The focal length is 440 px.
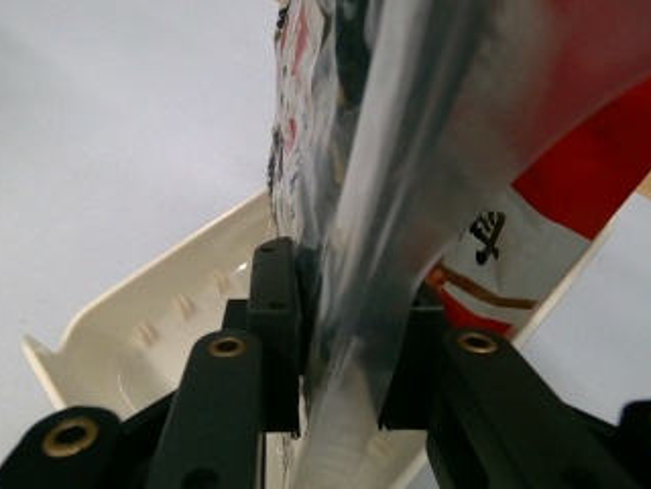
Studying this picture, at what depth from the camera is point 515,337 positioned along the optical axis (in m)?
0.174

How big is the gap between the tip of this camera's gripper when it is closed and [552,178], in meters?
0.079

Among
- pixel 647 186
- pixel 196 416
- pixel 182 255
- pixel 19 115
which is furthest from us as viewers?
pixel 647 186

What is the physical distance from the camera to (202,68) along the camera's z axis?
0.385 metres

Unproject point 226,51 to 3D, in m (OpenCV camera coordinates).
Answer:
(-0.092, -0.178, 0.402)

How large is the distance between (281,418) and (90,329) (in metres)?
0.155

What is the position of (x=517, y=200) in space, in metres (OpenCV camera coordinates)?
(0.064, -0.015, 0.154)

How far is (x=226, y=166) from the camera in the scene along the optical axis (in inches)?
12.72

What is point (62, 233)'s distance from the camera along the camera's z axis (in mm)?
275

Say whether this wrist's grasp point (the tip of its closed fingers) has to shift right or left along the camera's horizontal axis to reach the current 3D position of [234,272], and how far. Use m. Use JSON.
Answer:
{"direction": "left", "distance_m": 0.054}

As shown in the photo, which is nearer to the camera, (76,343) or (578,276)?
(76,343)

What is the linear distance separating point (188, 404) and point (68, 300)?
236 mm

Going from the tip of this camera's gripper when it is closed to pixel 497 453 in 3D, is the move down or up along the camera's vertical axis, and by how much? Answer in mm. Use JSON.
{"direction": "down", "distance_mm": 18}

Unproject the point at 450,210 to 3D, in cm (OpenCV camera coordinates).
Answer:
(1.7, -0.5, 6.2)

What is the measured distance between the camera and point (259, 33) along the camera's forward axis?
1.390 feet

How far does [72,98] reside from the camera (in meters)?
0.346

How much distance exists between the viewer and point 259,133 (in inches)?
13.61

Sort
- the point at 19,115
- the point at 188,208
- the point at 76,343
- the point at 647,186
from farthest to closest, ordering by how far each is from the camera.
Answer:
the point at 647,186
the point at 19,115
the point at 188,208
the point at 76,343

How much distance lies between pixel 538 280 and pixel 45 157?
326 millimetres

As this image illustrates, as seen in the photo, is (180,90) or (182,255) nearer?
(182,255)

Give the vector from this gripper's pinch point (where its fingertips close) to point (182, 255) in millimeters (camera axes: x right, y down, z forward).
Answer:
(-73, -1, 109)

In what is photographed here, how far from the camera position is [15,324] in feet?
0.780

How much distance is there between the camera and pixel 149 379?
0.227 m

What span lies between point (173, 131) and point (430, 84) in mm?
324

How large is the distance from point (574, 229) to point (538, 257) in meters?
0.017

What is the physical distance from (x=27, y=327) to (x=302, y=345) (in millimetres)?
228
